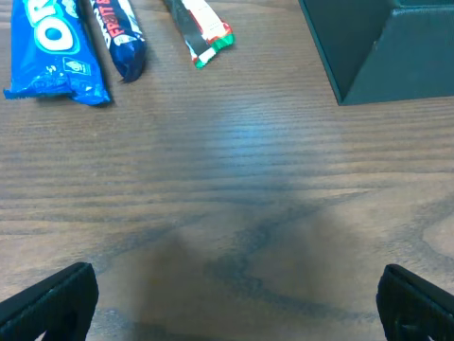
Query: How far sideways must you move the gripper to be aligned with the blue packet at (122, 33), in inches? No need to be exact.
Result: It's 3 in to the left.
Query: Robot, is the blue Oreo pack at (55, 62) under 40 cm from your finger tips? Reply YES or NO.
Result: YES.
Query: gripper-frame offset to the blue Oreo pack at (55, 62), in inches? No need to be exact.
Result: Go 5 in to the left, 2 in up and 5 in forward.
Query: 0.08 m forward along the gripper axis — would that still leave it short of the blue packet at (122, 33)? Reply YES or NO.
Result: YES.
